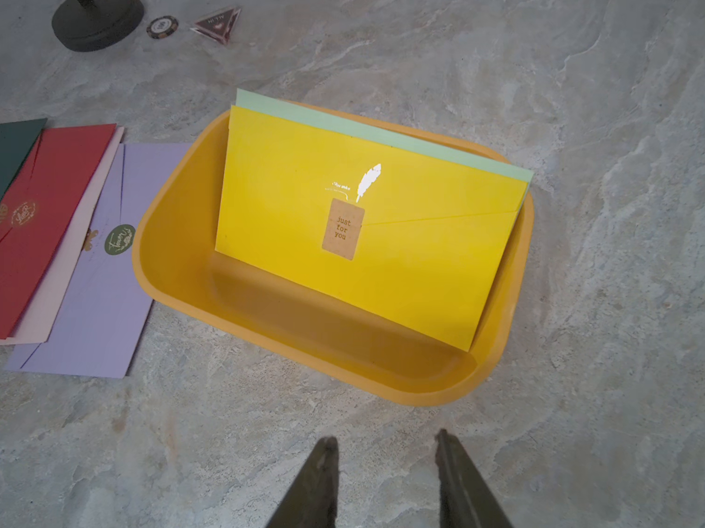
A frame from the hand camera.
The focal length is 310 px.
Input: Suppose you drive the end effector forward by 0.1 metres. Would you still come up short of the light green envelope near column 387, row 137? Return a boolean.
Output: true
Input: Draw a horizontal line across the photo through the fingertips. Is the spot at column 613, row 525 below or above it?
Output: The spot at column 613, row 525 appears below the fingertips in the photo.
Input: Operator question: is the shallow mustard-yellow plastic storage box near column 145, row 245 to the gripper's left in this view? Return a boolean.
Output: true
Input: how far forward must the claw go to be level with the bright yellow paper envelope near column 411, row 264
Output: About 0.130 metres along the axis.
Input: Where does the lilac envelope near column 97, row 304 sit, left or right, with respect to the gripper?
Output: I'd say left.
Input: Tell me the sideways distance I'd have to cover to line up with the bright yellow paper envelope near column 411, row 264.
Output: Close to 0.016 metres right.
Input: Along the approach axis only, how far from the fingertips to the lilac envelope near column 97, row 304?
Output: Approximately 0.160 metres.
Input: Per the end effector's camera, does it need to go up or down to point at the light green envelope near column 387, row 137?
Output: Camera frame says up.
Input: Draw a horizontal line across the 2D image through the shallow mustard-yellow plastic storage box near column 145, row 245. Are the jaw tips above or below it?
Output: In the 2D image, the jaw tips are below the shallow mustard-yellow plastic storage box near column 145, row 245.
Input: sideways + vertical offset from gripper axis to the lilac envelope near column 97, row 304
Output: You'd move 0.246 metres left and 0.054 metres down.
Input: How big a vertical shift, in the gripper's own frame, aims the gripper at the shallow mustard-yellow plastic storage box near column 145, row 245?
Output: Approximately 0.015 metres up.
